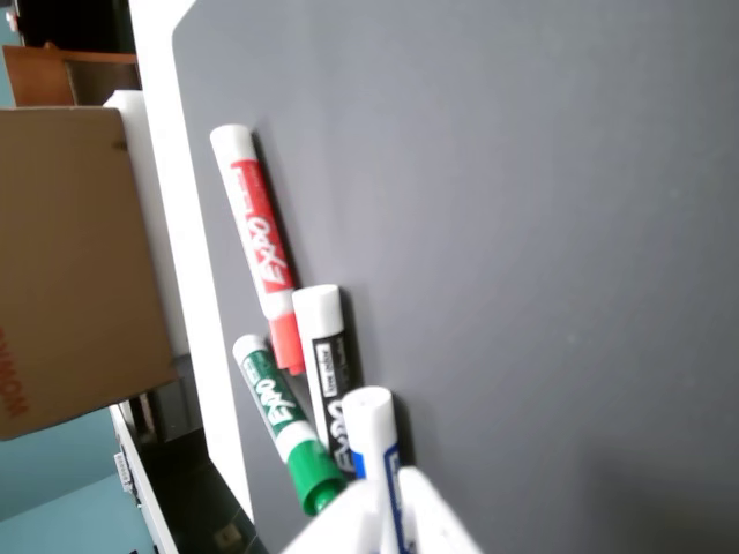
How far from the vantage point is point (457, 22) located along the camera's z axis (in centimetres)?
10.0

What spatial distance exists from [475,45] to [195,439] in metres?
3.78

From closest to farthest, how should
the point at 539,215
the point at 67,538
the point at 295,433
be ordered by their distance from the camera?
the point at 539,215 < the point at 295,433 < the point at 67,538

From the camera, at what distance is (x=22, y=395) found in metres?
0.57

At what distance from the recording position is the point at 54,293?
1.873 ft

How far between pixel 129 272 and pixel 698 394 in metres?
0.70

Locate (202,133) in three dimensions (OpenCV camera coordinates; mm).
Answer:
(-108, -98, 264)

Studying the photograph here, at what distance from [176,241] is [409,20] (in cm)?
33.9

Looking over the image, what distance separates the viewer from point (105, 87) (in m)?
1.86

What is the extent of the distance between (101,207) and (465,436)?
64.3 cm

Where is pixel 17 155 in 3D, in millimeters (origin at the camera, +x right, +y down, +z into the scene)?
(-457, -167, 517)

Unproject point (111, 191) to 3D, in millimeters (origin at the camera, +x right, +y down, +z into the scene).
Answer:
(-377, -135, 592)

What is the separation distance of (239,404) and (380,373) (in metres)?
0.21

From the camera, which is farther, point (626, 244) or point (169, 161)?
point (169, 161)

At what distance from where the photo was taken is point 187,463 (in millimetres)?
3285

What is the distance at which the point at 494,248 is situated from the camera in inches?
4.15

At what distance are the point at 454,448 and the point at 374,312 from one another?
0.180ft

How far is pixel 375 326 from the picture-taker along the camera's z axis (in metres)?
0.15

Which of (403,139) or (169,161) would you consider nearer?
(403,139)

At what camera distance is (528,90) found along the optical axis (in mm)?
90

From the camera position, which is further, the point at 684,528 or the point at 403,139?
the point at 403,139

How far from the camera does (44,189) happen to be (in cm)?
54.2

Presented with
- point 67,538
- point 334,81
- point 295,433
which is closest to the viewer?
point 334,81
